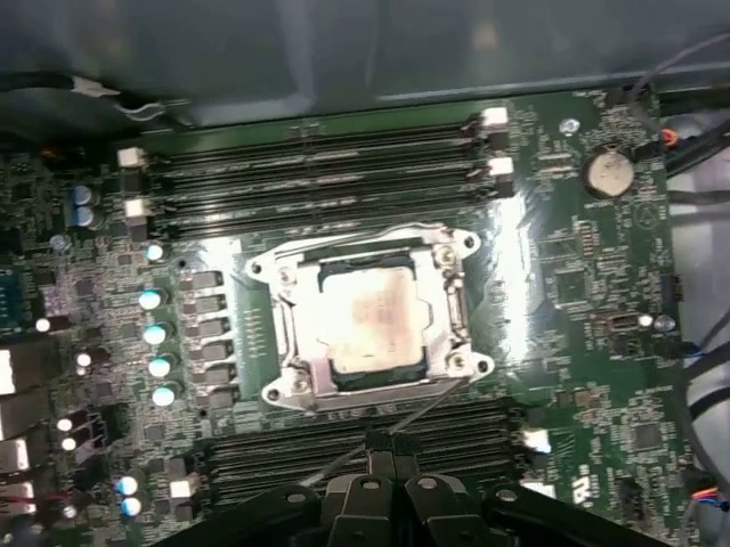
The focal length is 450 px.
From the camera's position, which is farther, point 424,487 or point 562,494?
point 562,494

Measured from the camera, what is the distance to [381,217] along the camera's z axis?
20.0cm

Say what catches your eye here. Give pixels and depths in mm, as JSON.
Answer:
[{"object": "thin metal lever", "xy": [432, 401], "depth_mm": 204}, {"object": "cpu", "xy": [376, 323], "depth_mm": 195}, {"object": "green motherboard", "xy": [569, 331], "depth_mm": 208}]

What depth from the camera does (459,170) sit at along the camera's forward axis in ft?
0.652

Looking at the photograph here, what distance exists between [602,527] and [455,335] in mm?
111

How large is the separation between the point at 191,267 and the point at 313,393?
0.077m

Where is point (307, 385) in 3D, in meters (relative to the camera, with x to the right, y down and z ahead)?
(-0.024, 0.046, 0.198)

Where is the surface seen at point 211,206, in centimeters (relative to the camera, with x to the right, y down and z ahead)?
(-6.6, -3.2, 19.6)

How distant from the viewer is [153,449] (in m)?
0.199

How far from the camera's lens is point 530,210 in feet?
0.672

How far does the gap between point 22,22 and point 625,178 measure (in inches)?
8.82

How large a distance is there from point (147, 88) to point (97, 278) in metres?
0.085

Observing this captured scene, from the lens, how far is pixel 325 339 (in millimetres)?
195

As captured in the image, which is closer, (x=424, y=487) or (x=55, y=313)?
(x=424, y=487)

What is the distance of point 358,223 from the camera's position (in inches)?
7.86

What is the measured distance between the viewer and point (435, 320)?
0.647 feet

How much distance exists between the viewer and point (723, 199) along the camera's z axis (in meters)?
0.225

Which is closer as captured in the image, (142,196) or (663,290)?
(142,196)
